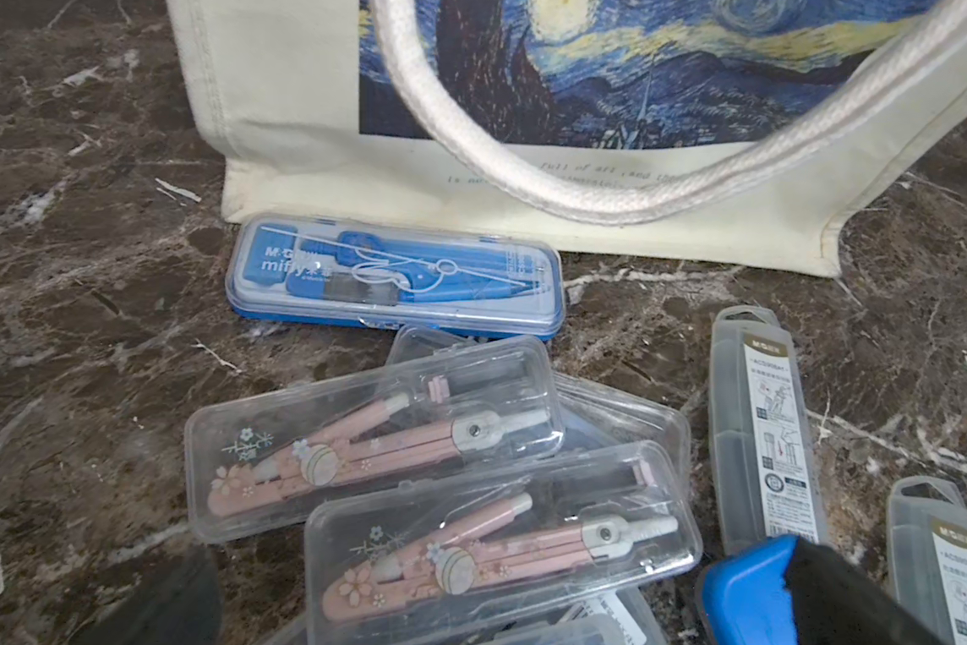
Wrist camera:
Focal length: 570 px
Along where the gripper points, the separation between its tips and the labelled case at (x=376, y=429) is 0.101 m.
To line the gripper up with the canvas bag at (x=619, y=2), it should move 0.047 m right and 0.070 m up.
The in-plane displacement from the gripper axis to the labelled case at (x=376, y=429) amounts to 0.047 m left and 0.063 m down.
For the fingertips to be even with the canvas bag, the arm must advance 0.185 m.
